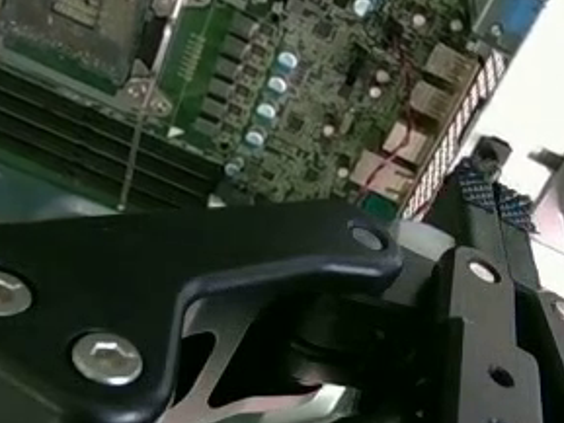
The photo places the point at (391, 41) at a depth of 338 mm.
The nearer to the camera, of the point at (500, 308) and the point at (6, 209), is the point at (500, 308).
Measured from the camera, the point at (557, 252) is 395 mm away.
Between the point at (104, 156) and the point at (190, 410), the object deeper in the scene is the point at (104, 156).
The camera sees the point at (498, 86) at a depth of 190 mm.
